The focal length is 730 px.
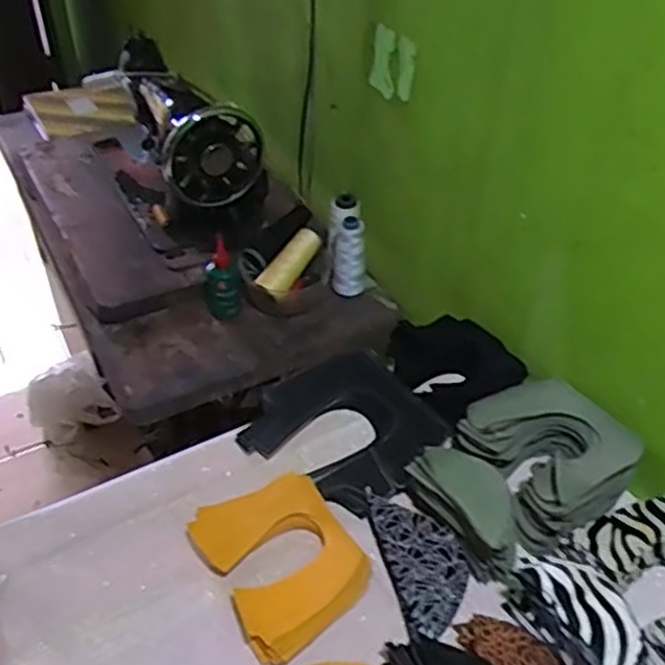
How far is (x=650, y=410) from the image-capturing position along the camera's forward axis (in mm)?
715

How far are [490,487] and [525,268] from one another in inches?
10.54

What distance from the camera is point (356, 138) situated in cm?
104.1

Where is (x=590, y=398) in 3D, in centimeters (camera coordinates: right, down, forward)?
(27.8, 7.1, 78.8)

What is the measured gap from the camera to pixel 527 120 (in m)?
0.759

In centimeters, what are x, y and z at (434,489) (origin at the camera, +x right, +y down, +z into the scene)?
(9.8, 15.0, 70.0)

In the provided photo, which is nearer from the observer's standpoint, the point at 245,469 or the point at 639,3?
the point at 639,3

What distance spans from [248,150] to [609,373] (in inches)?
21.89

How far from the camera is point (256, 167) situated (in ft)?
3.339

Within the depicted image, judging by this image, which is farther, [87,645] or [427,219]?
[427,219]

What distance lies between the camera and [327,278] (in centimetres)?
100.1

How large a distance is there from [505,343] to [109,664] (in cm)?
54.4

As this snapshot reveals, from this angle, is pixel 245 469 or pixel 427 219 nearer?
pixel 245 469

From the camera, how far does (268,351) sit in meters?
0.975

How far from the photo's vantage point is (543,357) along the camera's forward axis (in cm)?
82.4

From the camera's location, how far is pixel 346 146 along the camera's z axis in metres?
1.087

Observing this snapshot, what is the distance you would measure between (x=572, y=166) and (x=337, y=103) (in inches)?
19.10

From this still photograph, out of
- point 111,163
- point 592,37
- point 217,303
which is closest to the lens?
point 592,37

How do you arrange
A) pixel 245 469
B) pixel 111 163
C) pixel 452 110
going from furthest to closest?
pixel 111 163
pixel 452 110
pixel 245 469

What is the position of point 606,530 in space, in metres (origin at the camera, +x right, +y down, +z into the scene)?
(0.253, 0.184, 0.679)

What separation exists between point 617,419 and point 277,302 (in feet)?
1.479

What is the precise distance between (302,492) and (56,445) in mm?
1251

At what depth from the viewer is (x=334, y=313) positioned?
97.7 cm
